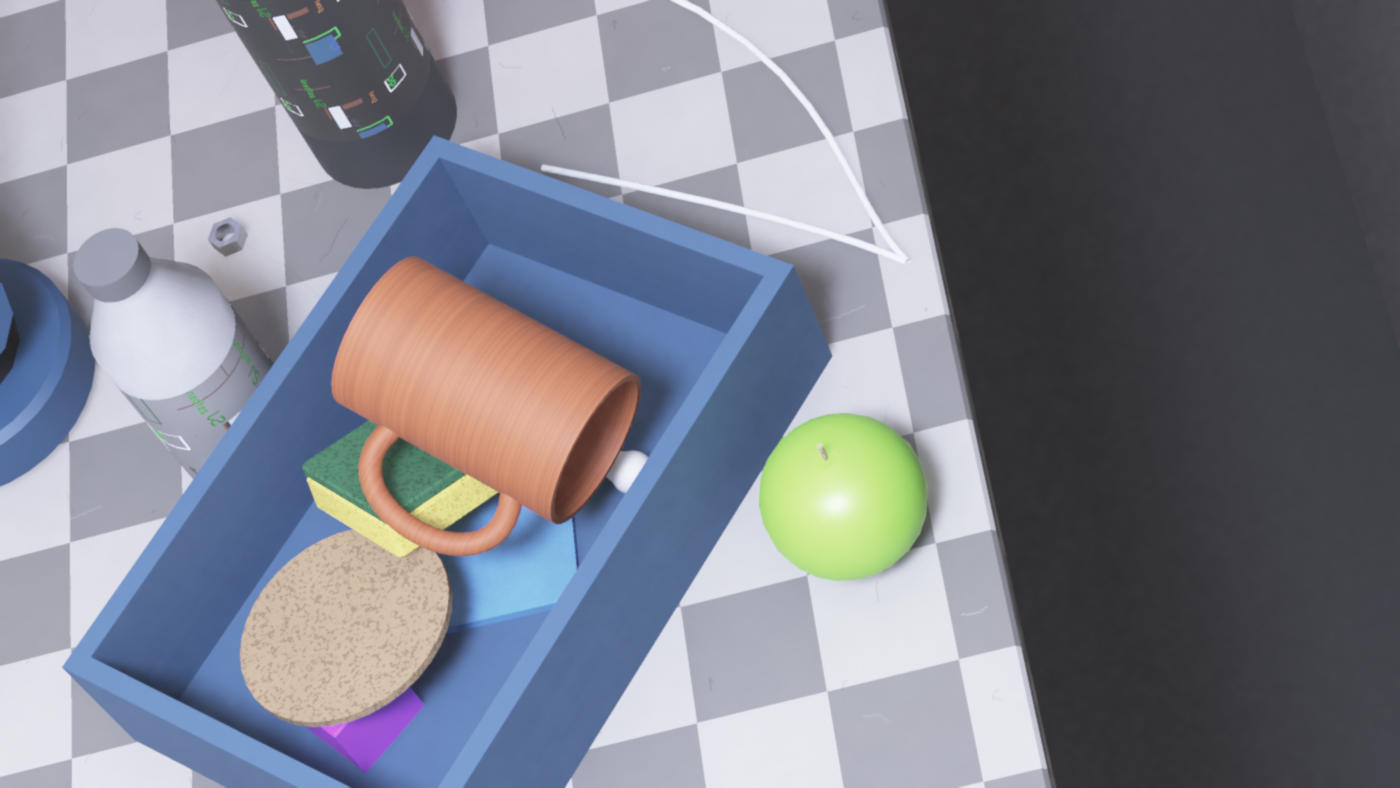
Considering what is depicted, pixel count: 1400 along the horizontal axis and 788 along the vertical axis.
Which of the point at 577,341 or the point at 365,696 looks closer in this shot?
the point at 365,696

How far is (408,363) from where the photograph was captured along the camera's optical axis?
1245mm

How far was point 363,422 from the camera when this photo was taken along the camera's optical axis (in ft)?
4.560

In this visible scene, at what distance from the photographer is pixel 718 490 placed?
1295 mm

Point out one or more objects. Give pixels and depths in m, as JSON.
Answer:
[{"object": "bottle", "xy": [169, 343], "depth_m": 1.287}]

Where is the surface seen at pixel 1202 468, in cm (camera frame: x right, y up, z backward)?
(34.7, -5.1, -204.3)

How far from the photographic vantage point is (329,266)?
145.2 cm

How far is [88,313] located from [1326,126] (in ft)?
3.403

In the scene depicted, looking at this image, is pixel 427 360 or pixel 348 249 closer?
pixel 427 360

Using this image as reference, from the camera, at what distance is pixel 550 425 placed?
122.8 centimetres

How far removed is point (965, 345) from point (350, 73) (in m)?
0.838

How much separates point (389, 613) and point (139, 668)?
0.120m

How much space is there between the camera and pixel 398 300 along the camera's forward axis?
1.253 m

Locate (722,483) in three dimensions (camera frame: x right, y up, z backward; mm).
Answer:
(10, -39, -1296)

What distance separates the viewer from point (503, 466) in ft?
4.068

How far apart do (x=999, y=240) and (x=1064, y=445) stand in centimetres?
18.7

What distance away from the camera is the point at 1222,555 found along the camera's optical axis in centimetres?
200.4

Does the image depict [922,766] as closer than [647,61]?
Yes
